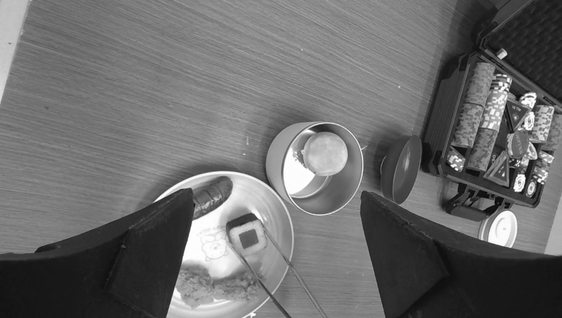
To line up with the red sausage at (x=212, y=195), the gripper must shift left.
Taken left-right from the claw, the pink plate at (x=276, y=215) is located 0.4 cm to the left.
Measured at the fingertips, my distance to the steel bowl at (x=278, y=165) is 18.6 cm.
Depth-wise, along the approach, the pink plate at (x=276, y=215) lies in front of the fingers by 10.7 cm.
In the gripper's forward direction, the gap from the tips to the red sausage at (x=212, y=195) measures 10.0 cm.
